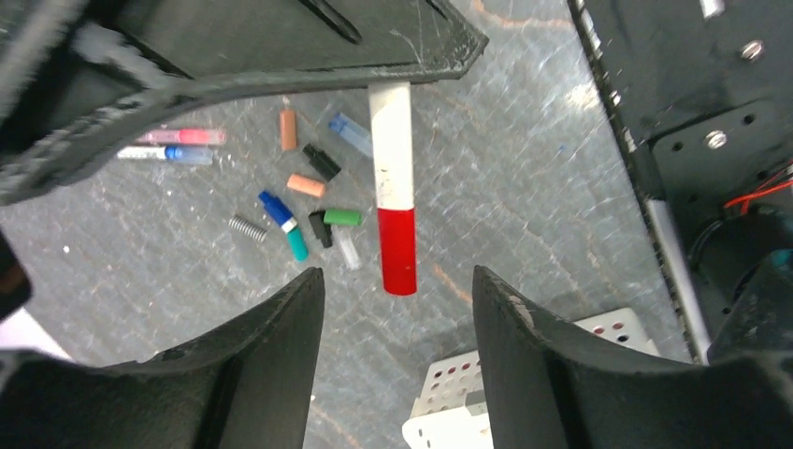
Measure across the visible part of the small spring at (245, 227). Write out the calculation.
Real size ≈ 3.6 cm
Endpoints: (231, 220), (265, 237)
Apparent size = √((265 − 231)² + (237 − 220)²) = 38 px
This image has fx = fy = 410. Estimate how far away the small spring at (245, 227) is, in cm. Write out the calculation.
Depth = focal length × real size ÷ apparent size = 410 × 3.6 ÷ 38 = 38.8 cm
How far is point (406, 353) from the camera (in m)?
0.407
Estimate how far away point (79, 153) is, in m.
0.090
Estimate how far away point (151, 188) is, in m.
0.390
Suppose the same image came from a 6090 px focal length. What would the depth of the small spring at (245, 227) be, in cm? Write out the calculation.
Depth = focal length × real size ÷ apparent size = 6090 × 3.6 ÷ 38 = 576.9 cm
